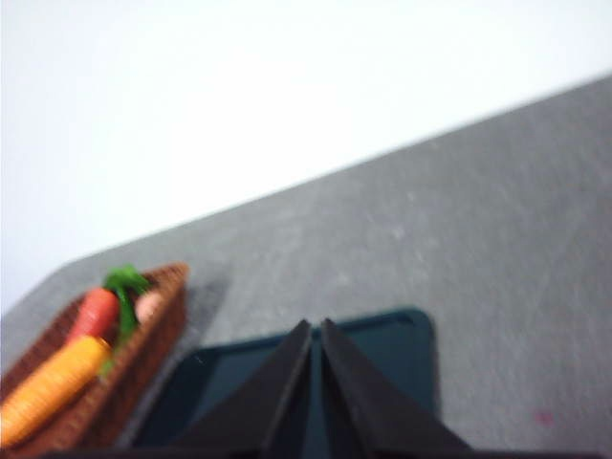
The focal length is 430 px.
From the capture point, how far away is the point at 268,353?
41.1cm

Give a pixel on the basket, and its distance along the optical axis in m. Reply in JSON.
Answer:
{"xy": [144, 359], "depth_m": 0.440}

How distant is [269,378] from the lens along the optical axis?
0.282 feet

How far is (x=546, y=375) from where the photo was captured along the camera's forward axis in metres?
0.278

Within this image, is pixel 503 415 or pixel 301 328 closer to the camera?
pixel 301 328

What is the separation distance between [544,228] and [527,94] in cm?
33.7

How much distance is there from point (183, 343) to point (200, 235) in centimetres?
33.4

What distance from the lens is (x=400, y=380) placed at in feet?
1.056

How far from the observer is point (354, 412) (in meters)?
0.074

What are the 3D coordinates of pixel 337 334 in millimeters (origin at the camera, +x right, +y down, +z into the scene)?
(6, 27, 108)

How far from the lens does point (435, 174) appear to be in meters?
0.599

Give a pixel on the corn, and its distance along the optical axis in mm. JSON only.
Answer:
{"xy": [53, 387], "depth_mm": 454}

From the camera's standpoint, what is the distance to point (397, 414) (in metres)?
0.073

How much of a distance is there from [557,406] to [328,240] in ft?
1.126

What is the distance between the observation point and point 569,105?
603 millimetres

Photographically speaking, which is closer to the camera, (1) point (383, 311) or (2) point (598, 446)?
(2) point (598, 446)

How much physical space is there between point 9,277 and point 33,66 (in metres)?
0.587

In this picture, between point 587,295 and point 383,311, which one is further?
point 383,311

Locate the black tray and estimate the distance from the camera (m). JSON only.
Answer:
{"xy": [382, 355], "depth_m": 0.350}

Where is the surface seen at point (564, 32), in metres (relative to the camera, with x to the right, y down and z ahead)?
(0.349, -0.272, 0.600)
